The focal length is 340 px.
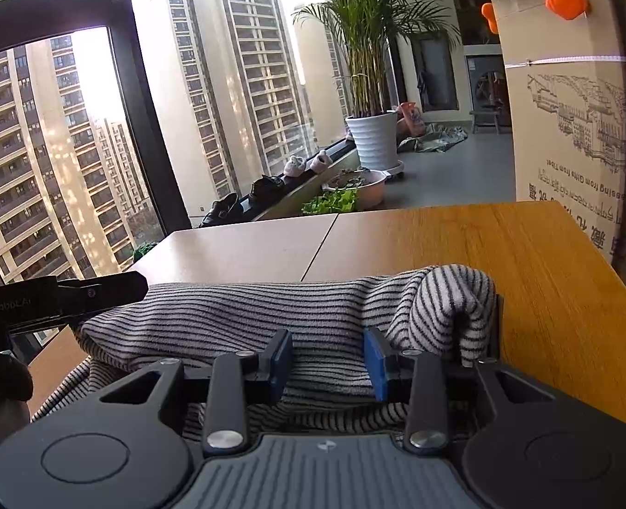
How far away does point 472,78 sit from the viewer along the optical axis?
314.7 centimetres

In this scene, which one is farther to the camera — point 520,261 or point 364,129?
point 364,129

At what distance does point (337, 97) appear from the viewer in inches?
103.15

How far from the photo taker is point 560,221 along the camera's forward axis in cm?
28.6

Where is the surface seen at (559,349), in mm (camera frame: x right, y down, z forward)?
(146, 56, 161)

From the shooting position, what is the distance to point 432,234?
32.2 cm

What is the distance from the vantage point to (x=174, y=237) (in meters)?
0.486

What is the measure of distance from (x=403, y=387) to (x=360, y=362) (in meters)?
0.047

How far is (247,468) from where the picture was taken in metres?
0.050

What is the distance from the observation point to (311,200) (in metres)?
1.723

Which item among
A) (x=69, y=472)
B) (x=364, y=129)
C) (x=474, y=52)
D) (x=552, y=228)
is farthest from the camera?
(x=474, y=52)

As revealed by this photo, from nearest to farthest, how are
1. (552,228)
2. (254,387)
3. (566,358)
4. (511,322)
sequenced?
1. (254,387)
2. (566,358)
3. (511,322)
4. (552,228)

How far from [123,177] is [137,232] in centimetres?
20.8

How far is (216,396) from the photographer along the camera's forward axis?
0.075 m

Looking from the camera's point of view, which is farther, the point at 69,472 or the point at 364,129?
the point at 364,129

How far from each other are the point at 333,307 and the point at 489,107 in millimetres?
3909

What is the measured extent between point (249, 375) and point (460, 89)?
4077 mm

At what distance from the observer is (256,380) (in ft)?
0.309

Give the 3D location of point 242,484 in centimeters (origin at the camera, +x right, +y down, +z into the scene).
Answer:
(-1.2, 3.7, 4.5)

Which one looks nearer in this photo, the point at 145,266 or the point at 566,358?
the point at 566,358

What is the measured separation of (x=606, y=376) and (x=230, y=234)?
418 millimetres

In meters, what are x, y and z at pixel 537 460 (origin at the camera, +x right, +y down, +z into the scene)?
(0.039, 0.036, 0.043)

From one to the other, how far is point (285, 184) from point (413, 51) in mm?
2860
